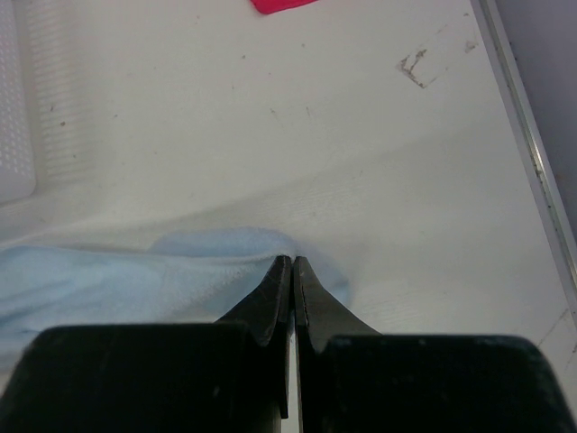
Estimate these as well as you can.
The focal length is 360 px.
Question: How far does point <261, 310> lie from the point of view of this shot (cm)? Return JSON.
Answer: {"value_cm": 8.8}

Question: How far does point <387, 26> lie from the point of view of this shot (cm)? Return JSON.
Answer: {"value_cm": 43.0}

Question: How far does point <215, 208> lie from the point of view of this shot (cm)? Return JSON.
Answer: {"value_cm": 42.4}

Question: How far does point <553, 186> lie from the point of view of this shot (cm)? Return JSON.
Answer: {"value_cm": 41.6}

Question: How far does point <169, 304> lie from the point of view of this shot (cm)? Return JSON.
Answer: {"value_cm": 38.0}

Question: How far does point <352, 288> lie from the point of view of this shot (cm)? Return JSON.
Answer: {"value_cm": 40.4}

